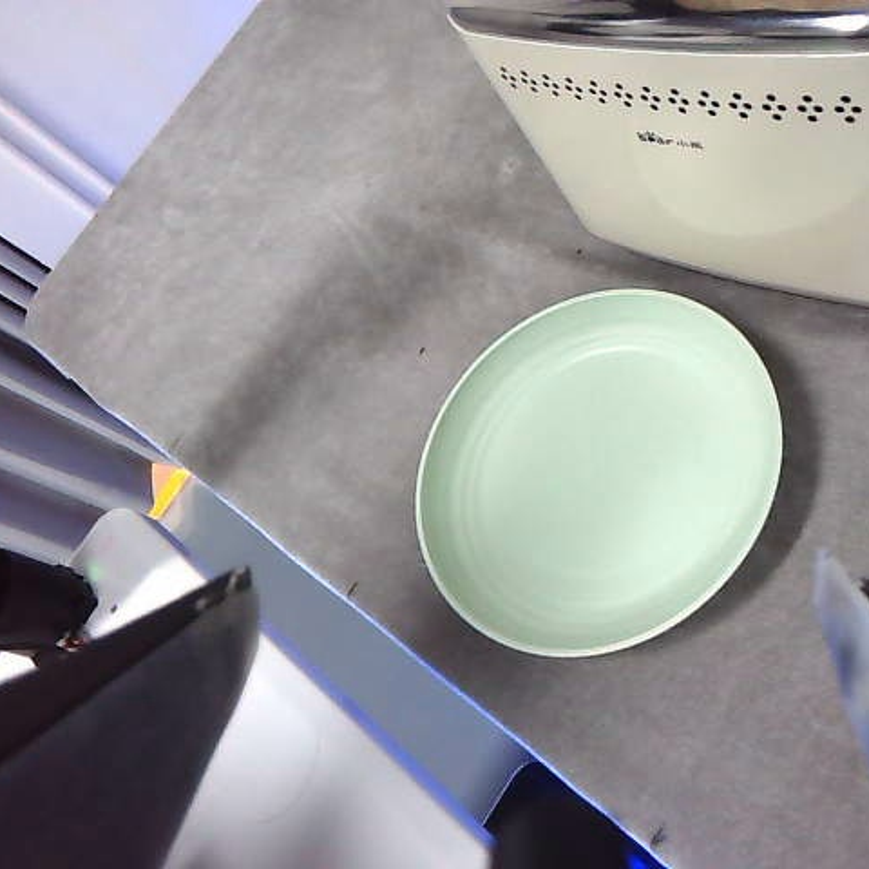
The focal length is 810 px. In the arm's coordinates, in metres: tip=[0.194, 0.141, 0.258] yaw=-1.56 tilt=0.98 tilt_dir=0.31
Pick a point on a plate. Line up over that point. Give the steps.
Plate: pixel (601, 467)
Spot straight below the gripper: (785, 795)
Offset right in the image ≈ -0.069 m
Offset up in the image ≈ 0.159 m
Image right, in the arm's axes = (cos(yaw), sin(yaw)) = (cos(-1.56), sin(-1.56)) = (0.011, -1.000)
Image up, in the arm's axes = (-sin(yaw), cos(yaw)) = (1.000, 0.011)
Move = offset right × image right + offset up × image up = -0.069 × (0.011, -1.000) + 0.159 × (1.000, 0.011) = (0.158, 0.071) m
Goal = tip + move = (0.194, 0.141) + (0.158, 0.071) = (0.352, 0.212) m
Distance to move = √(0.158² + 0.071²) = 0.173 m
Lined up before moving (within 0.02 m)? 0.173 ≥ 0.02, so no
